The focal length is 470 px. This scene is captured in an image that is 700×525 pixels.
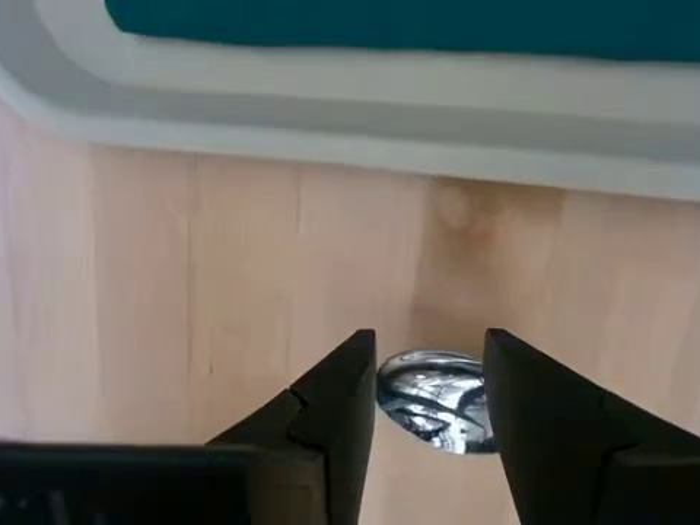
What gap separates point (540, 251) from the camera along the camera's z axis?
0.523ft

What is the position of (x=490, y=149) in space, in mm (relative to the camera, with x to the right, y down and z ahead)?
(41, -33, 136)

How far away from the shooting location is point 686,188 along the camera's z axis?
123mm

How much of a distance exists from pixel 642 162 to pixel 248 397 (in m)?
0.170

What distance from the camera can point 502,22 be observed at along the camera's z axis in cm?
14.3

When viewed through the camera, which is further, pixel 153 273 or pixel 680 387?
pixel 153 273

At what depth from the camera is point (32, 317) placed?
225mm

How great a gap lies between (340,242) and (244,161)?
0.156 ft

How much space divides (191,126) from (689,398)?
0.197 m

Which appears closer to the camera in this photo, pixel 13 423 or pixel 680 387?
pixel 680 387

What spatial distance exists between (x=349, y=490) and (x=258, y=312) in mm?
127

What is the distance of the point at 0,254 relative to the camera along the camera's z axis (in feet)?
0.726

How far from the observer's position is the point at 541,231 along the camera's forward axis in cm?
15.8

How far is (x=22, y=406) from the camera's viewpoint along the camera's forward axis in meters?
0.240

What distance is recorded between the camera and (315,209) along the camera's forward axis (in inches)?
6.94

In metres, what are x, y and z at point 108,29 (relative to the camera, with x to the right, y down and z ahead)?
(-0.091, -0.088, 0.182)

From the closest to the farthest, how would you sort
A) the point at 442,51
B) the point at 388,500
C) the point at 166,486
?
the point at 166,486 → the point at 442,51 → the point at 388,500

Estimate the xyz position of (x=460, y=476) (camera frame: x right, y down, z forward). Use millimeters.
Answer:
(45, 86, 187)

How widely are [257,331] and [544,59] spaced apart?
0.145 metres

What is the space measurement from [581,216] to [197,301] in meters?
0.151

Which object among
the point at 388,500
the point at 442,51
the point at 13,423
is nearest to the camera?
the point at 442,51

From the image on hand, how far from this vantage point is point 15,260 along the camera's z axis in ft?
0.721

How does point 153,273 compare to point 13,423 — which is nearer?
point 153,273
